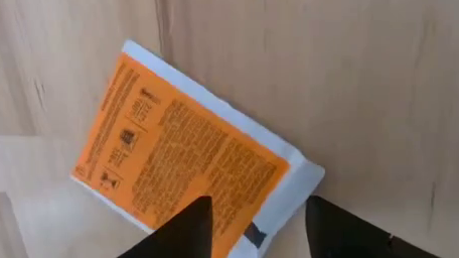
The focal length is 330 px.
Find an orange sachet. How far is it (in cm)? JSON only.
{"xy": [191, 163], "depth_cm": 11.9}
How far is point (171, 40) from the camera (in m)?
0.109
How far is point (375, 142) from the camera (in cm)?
10.1
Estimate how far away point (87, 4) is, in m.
0.113
